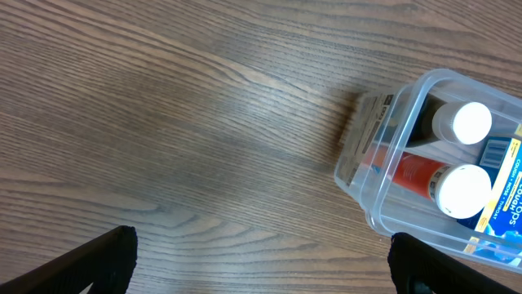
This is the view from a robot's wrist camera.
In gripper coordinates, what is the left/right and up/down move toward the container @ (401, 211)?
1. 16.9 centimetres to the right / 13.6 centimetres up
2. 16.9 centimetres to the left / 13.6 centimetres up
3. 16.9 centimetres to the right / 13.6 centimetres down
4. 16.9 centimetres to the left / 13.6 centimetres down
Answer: 3
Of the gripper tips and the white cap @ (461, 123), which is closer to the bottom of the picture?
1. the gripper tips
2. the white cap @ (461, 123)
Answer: 1
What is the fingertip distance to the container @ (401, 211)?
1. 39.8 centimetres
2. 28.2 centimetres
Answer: 2
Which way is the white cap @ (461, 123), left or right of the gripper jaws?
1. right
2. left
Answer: 1
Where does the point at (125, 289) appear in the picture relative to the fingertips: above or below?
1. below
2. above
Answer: 1
